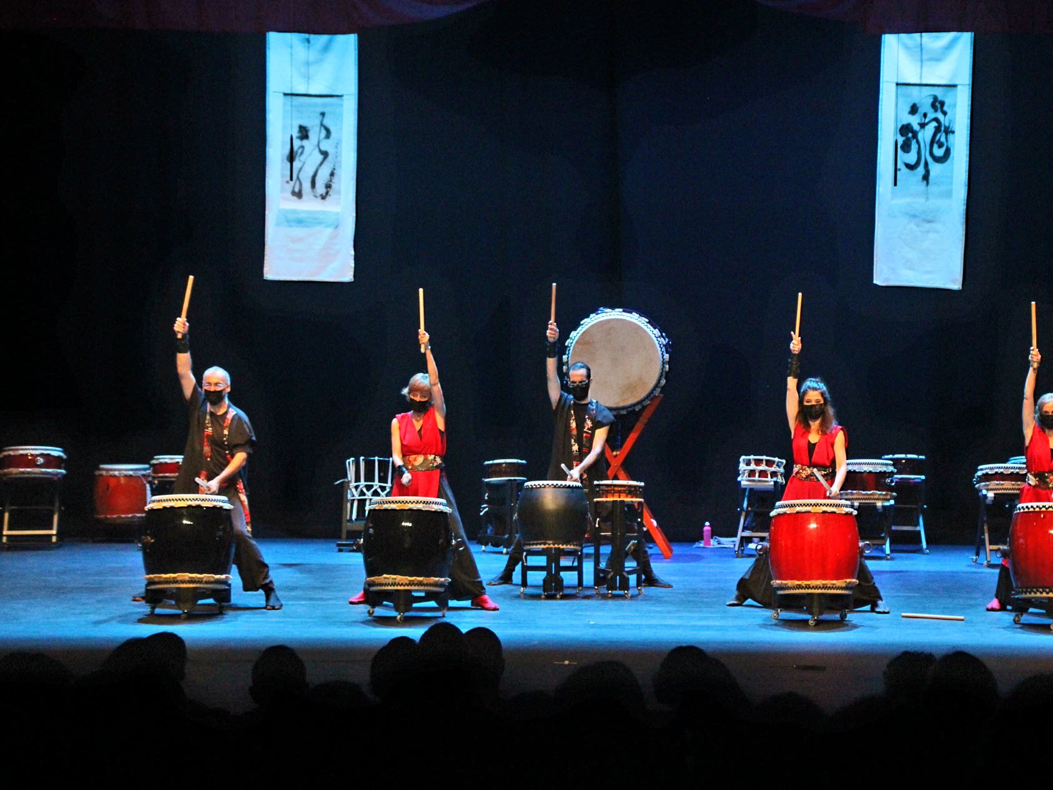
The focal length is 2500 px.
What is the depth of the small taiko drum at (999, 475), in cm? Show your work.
Edge pixels: (973, 477), (1026, 477)
Actual size ≈ 37.1 cm
Size in pixels = 1026 - 973 = 53 px
Depth = focal length · actual size / size in pixels = 2500 · 37.1 / 53 = 1750.0 cm
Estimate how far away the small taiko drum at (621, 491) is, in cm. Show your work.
Edge pixels: (593, 490), (642, 492)
Actual size ≈ 26.5 cm
Size in pixels = √((642 - 593)² + (492 - 490)²) = 49 px
Depth = focal length · actual size / size in pixels = 2500 · 26.5 / 49 = 1352.0 cm
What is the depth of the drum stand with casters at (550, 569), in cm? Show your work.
Edge pixels: (521, 572), (583, 572)
Actual size ≈ 32.7 cm
Size in pixels = 583 - 521 = 62 px
Depth = focal length · actual size / size in pixels = 2500 · 32.7 / 62 = 1318.5 cm
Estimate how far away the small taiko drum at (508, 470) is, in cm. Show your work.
Edge pixels: (483, 469), (526, 468)
Actual size ≈ 30.6 cm
Size in pixels = √((526 - 483)² + (469 - 468)²) = 43 px
Depth = focal length · actual size / size in pixels = 2500 · 30.6 / 43 = 1779.1 cm
